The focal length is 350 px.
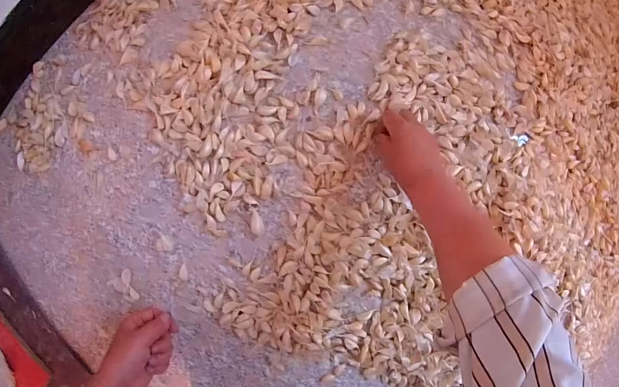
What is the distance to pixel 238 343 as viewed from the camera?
1.461ft

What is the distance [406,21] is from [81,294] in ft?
2.01

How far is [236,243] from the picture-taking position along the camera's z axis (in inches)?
17.54

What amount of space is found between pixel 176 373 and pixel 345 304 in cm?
27.1

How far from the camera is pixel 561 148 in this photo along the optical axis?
48.2 centimetres

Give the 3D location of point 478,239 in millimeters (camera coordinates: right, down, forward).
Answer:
(153, 41, 293)

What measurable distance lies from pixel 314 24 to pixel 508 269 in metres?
0.39

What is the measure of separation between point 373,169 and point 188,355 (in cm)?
36.9

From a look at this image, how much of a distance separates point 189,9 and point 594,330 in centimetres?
86.8

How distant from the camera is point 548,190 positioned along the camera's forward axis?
464 millimetres

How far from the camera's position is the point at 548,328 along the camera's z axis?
0.653 ft

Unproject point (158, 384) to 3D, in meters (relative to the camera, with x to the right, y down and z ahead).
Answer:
(-0.238, 0.272, 0.432)

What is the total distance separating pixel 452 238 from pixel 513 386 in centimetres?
15.5

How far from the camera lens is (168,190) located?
1.420 feet

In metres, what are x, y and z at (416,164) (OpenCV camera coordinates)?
(0.116, -0.032, 0.371)

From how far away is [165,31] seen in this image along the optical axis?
1.391 ft

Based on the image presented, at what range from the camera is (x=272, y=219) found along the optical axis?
0.45m

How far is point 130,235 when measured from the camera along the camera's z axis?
1.408 ft
